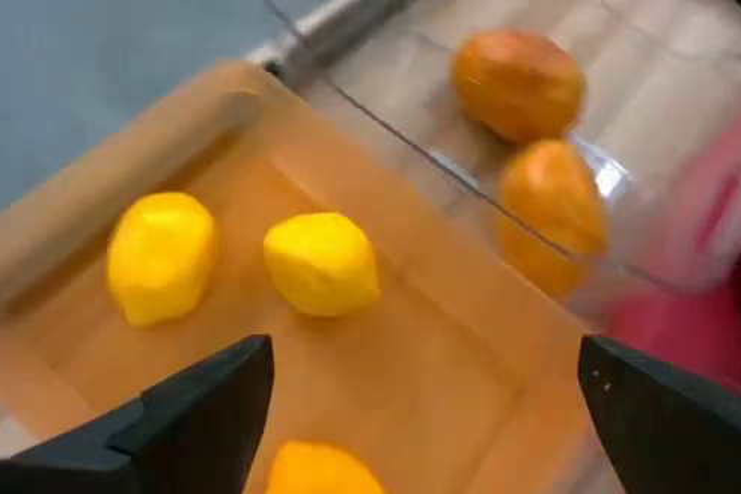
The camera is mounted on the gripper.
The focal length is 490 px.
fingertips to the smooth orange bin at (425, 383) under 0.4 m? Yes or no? yes
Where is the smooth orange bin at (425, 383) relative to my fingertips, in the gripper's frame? 11 mm right, then 97 mm down, then 143 mm forward
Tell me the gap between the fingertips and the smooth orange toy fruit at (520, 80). 243 mm
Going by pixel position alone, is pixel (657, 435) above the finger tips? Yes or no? no
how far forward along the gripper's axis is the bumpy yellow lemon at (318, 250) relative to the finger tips 136 mm
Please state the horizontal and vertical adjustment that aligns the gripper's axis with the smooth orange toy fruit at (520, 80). 70 mm right, then 66 mm up
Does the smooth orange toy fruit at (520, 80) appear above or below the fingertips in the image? above
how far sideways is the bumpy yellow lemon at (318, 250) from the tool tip 45 mm left
